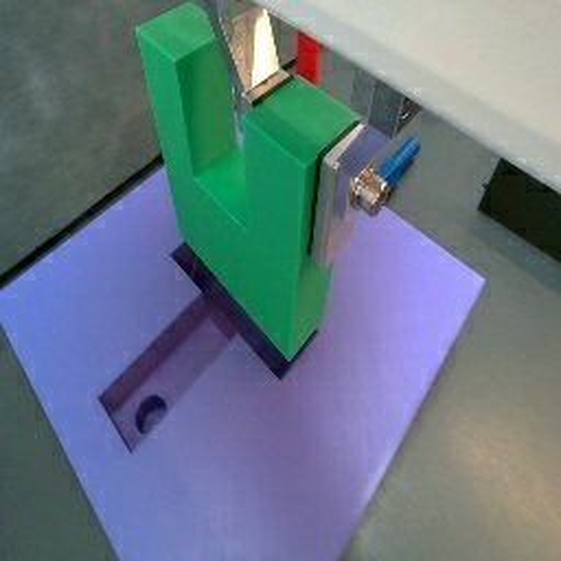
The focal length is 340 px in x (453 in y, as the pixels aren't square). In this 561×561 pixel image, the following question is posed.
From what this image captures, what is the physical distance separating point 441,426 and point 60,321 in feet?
0.834

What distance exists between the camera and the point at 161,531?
15.8 cm

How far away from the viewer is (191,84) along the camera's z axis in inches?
6.03

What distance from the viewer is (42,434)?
232 mm

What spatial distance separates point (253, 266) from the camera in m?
0.168

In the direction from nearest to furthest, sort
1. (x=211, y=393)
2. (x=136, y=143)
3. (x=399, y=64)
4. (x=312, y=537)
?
(x=399, y=64) → (x=312, y=537) → (x=211, y=393) → (x=136, y=143)

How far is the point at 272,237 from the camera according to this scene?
0.473ft

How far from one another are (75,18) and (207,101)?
25.1cm

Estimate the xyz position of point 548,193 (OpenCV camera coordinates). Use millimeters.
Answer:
(227, -55, 280)

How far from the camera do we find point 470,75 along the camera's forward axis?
6.1cm

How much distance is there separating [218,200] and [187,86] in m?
0.041

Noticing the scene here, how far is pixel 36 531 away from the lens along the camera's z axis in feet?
0.673

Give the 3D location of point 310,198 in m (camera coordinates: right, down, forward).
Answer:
(0.013, -0.023, 0.123)

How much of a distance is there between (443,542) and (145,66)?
254 mm

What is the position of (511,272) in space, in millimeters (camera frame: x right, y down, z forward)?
(205, -7, 293)

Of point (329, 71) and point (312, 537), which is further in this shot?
point (329, 71)

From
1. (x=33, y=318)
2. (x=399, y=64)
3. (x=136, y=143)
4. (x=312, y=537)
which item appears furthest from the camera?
(x=136, y=143)

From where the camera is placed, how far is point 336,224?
12.9 centimetres

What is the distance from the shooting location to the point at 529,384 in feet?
0.805

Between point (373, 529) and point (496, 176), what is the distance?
0.250 metres

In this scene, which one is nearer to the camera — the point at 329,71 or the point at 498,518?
the point at 498,518

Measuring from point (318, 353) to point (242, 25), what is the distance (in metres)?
0.133

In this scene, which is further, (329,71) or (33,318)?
(329,71)
